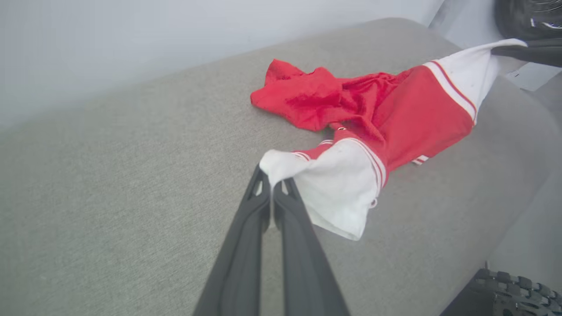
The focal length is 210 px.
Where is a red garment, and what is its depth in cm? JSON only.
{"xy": [397, 111], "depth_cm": 29.3}
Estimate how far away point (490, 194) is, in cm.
31.2
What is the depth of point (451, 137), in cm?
29.0
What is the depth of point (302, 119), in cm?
32.8
